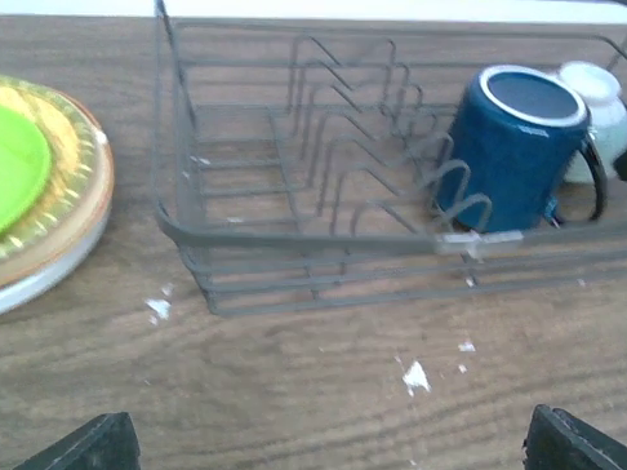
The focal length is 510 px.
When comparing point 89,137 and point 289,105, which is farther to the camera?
point 289,105

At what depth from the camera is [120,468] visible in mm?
87

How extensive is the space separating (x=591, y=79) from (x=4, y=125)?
43.1 centimetres

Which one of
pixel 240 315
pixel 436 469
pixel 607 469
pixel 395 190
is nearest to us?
pixel 607 469

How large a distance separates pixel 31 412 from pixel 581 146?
362 millimetres

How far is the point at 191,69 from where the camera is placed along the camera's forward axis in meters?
0.491

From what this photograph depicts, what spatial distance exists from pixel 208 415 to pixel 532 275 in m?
0.246

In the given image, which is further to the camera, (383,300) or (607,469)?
(383,300)

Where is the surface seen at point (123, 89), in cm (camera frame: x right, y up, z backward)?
(-16.9, 12.8, -45.7)

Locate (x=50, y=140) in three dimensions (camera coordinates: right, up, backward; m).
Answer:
(-0.175, 0.063, -0.343)

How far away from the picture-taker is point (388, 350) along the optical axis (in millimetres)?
311

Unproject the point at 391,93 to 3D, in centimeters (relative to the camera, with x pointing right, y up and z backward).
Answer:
(7.7, 13.8, -50.0)

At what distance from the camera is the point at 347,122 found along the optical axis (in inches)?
18.19

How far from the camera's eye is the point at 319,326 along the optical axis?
31.8 cm

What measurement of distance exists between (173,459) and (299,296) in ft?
0.407

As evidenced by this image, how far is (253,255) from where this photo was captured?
13.78 inches

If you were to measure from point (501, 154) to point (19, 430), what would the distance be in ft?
1.032

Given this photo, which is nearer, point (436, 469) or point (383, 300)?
point (436, 469)

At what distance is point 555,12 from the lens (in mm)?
638

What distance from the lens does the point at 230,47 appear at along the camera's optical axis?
1.720ft

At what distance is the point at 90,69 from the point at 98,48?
36mm

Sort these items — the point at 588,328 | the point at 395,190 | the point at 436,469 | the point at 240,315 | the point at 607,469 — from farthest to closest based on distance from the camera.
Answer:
1. the point at 395,190
2. the point at 588,328
3. the point at 240,315
4. the point at 436,469
5. the point at 607,469

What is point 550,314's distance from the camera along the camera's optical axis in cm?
34.3
